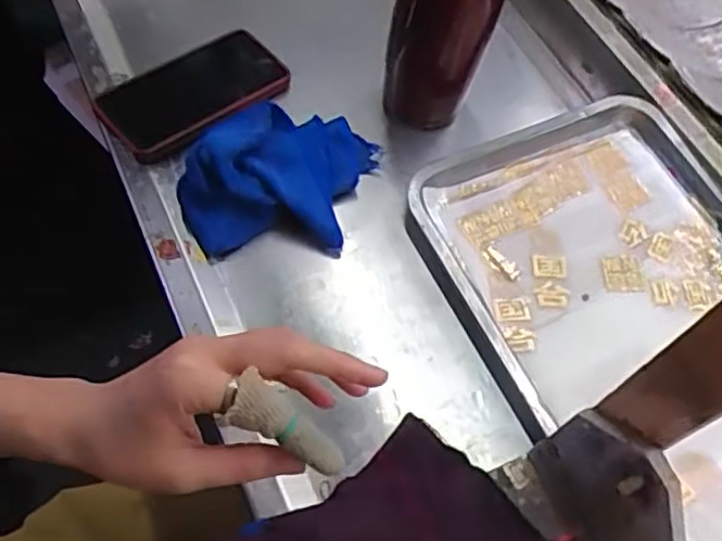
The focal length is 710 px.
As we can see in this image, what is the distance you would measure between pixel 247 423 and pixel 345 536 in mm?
135

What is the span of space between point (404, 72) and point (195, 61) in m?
0.192

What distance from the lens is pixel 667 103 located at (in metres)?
0.651

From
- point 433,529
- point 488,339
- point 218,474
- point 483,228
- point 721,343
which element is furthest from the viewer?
point 483,228

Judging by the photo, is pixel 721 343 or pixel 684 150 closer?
pixel 721 343

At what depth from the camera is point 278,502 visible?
0.475m

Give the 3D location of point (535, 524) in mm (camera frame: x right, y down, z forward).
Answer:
(117, 169, 477)

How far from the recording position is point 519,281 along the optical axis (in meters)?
0.574

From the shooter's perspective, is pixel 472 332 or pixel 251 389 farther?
pixel 472 332

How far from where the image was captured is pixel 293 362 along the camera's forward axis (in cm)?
36.3

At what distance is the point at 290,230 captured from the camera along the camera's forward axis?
57.4 centimetres

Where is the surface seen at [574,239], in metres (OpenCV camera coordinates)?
(0.179, -0.026, 0.595)

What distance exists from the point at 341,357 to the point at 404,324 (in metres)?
0.187

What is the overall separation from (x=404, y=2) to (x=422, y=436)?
0.354m

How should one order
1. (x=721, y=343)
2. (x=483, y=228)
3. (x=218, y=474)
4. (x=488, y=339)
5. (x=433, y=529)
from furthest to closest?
1. (x=483, y=228)
2. (x=488, y=339)
3. (x=433, y=529)
4. (x=218, y=474)
5. (x=721, y=343)

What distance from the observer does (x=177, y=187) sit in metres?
0.590

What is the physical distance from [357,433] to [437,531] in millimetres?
92

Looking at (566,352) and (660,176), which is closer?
(566,352)

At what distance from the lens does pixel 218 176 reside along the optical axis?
0.542 metres

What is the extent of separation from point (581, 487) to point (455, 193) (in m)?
0.264

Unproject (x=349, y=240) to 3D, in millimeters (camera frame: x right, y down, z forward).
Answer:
(-10, -25, 581)

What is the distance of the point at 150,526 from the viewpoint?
1.907ft

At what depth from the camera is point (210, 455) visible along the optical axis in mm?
360
